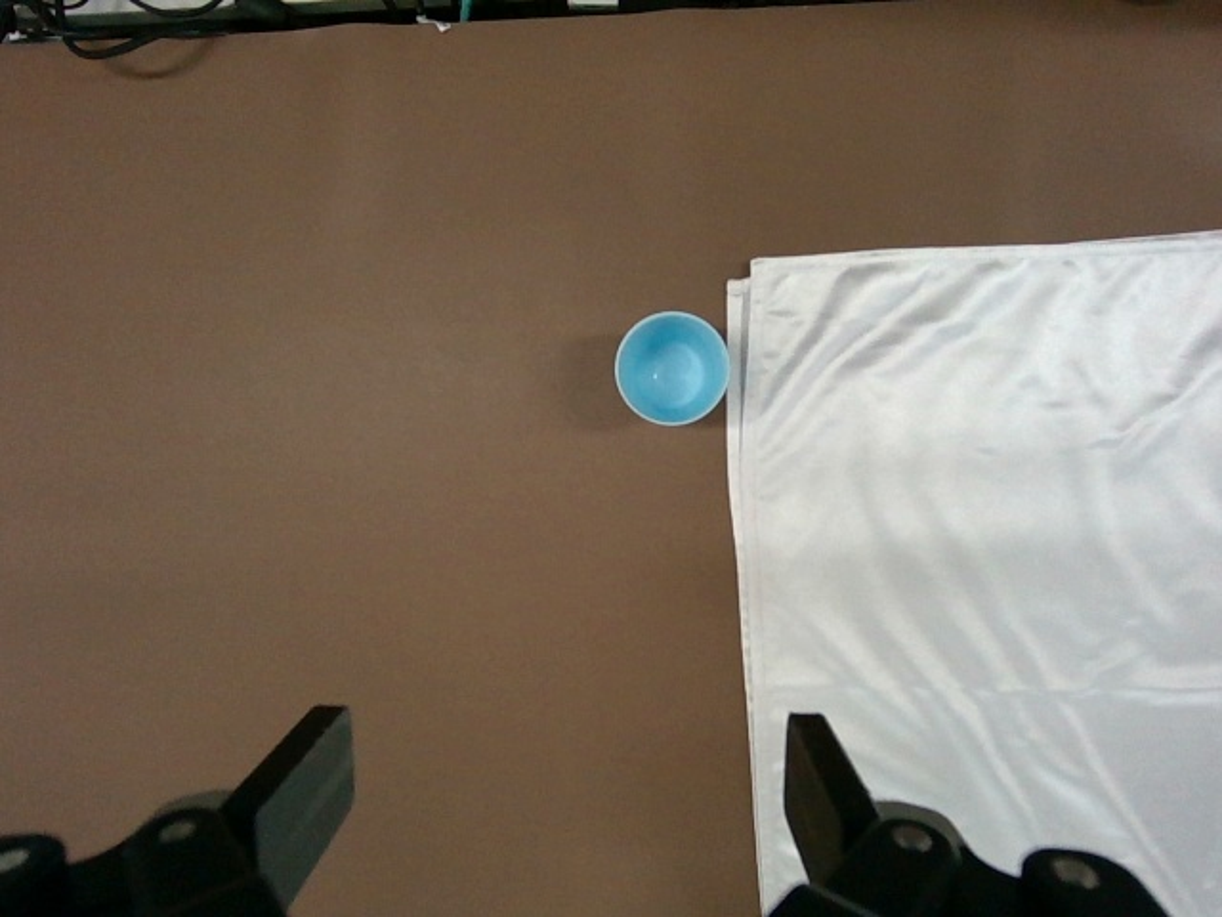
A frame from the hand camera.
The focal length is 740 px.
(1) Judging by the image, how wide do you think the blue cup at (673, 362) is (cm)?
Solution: 8.3 cm
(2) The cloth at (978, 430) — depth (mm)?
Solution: 569 mm
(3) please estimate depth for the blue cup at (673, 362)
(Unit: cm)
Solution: 56.9 cm
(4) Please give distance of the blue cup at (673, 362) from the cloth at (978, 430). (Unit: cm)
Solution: 24.2 cm
